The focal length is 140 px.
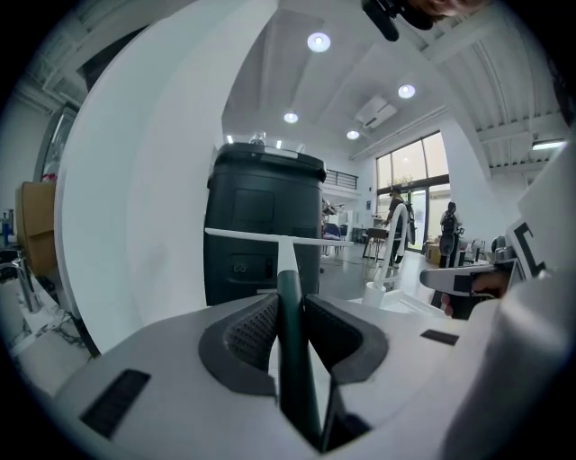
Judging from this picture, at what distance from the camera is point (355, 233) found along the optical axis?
535.7 cm

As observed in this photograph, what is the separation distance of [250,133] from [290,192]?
216.32 inches

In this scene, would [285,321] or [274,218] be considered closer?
[285,321]

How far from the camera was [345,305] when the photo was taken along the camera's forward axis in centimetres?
8.3

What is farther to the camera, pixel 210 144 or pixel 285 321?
pixel 210 144

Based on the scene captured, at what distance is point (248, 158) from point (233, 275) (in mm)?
455

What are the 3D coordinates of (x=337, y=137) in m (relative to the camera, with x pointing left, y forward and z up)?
(-2.115, 5.190, 4.101)

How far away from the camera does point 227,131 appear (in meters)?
4.26

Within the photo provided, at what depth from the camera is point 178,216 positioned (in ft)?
0.65

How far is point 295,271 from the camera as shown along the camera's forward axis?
0.411 feet

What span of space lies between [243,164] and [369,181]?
6.57 metres

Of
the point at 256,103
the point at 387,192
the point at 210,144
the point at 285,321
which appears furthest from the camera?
the point at 387,192

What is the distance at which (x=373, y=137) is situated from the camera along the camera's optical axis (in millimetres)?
4425

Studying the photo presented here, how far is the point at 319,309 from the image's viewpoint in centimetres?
8.6

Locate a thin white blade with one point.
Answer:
(269, 237)

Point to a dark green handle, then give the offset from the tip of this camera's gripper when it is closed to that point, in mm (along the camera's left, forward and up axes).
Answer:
(292, 350), offset (6, -29, -38)

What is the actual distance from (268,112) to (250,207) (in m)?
5.63

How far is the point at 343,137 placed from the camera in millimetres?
5169

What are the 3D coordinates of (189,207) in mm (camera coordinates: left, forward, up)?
(199, 234, 42)
